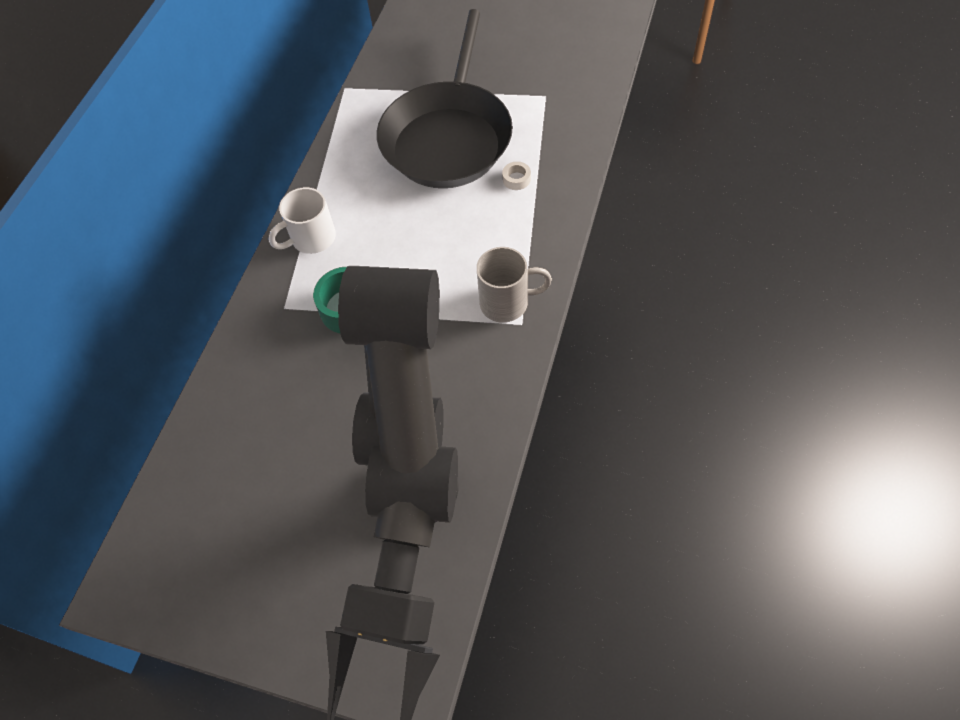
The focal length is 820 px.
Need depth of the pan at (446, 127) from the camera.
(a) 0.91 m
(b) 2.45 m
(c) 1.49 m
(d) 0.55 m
(c)
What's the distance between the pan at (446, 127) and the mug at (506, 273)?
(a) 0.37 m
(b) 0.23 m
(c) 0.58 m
(a)
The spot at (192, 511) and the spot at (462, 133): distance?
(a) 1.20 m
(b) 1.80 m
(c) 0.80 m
(c)
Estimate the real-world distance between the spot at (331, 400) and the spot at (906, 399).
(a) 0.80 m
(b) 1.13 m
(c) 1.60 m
(c)
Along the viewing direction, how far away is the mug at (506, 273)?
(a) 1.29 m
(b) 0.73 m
(a)
